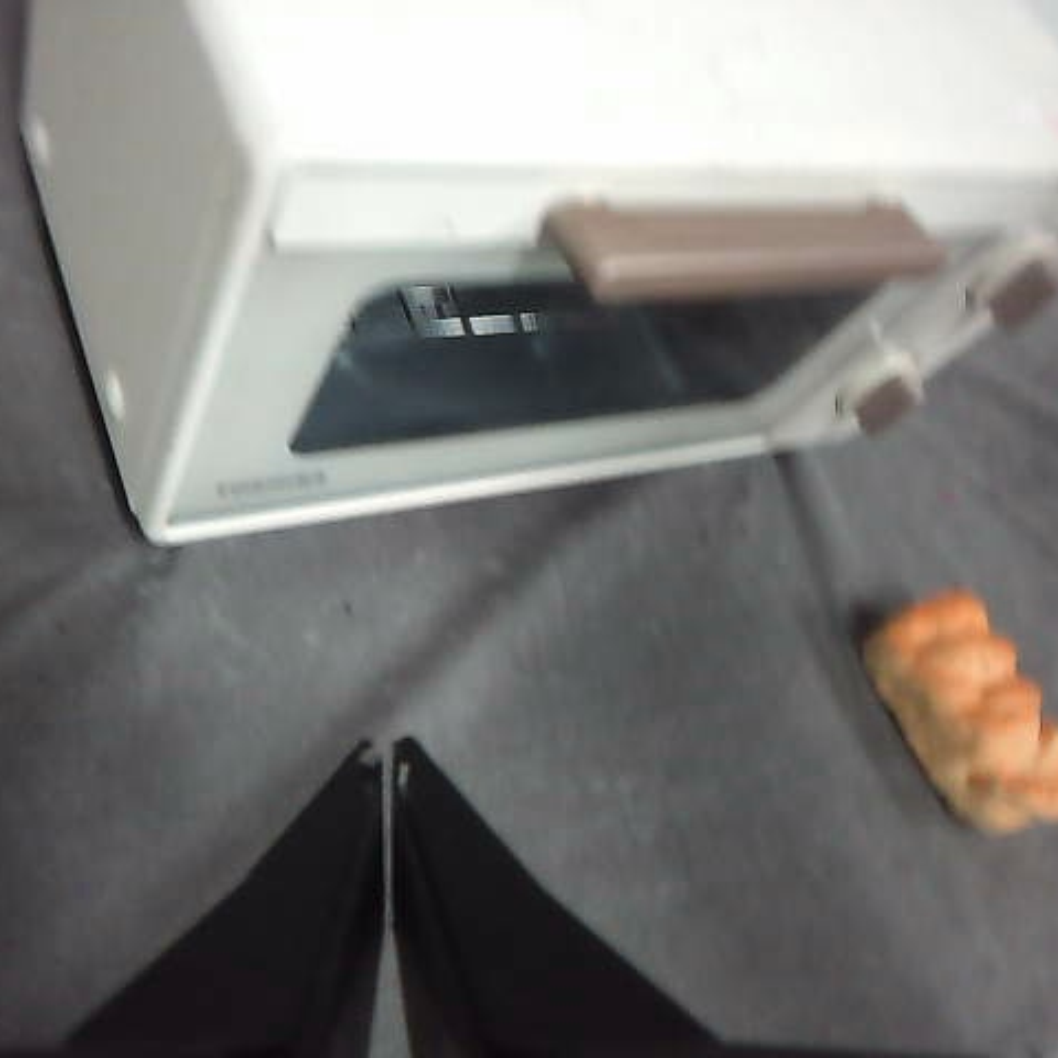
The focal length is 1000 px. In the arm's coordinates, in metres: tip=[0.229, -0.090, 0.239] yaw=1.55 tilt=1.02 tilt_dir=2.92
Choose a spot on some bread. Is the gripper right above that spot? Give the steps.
Bread: at (1001, 761)
Spot straight below the gripper: (176, 1032)
Offset right in the image ≈ 0.322 m
Offset up in the image ≈ 0.109 m
Image right, in the arm's axes = (cos(yaw), sin(yaw)) = (cos(1.55), sin(1.55)) = (0.021, 1.000)
Image up, in the arm's axes = (-sin(yaw), cos(yaw)) = (-1.000, 0.021)
Move = offset right · image right + offset up · image up = 0.322 · (0.021, 1.000) + 0.109 · (-1.000, 0.021) = (-0.102, 0.324) m
New position = tip + move = (0.229, -0.090) + (-0.102, 0.324) = (0.127, 0.234) m
Length of the move = √((-0.102)² + 0.324²) = 0.340 m
Lined up (within 0.02 m)? 0.340 ≥ 0.02, so no
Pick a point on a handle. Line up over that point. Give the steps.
Handle: at (633, 254)
Spot straight below the gripper: (176, 1032)
Offset right in the image ≈ 0.069 m
Offset up in the image ≈ 0.143 m
Image right, in the arm's axes = (cos(yaw), sin(yaw)) = (cos(1.55), sin(1.55)) = (0.021, 1.000)
Image up, in the arm's axes = (-sin(yaw), cos(yaw)) = (-1.000, 0.021)
Move = offset right · image right + offset up · image up = 0.069 · (0.021, 1.000) + 0.143 · (-1.000, 0.021) = (-0.142, 0.072) m
New position = tip + move = (0.229, -0.090) + (-0.142, 0.072) = (0.087, -0.018) m
Length of the move = √((-0.142)² + 0.072²) = 0.159 m
Lined up to begin with (within 0.02 m)? 0.159 ≥ 0.02, so no
